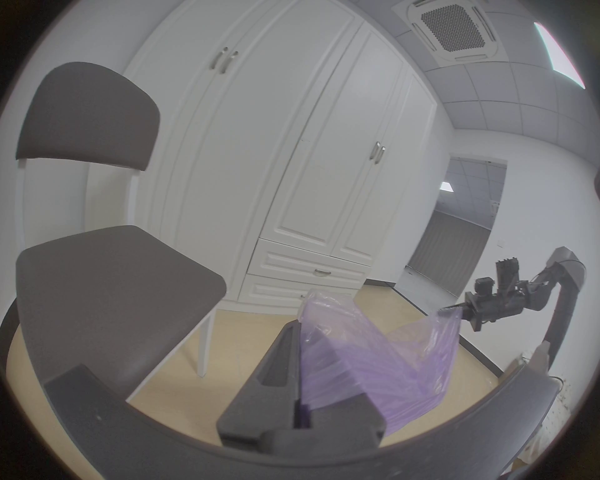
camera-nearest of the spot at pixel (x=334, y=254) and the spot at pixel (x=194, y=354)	The spot at pixel (x=194, y=354).
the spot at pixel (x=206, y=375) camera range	42.4 cm.
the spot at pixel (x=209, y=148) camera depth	48.0 cm.
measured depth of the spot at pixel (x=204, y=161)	48.9 cm.
